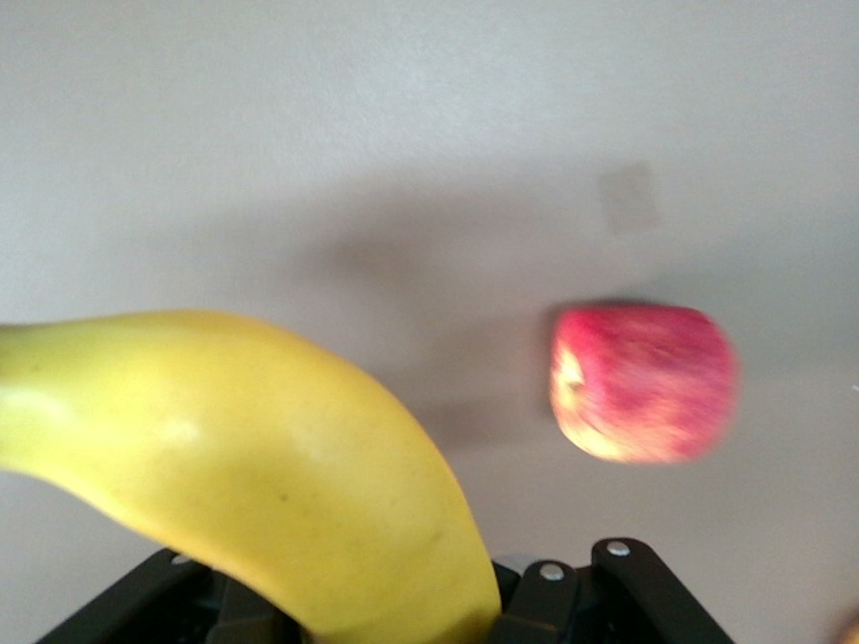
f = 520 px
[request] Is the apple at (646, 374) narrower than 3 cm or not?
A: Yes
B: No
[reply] B: No
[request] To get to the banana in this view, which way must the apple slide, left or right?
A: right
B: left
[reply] B: left
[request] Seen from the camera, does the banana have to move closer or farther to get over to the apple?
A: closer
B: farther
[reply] B: farther
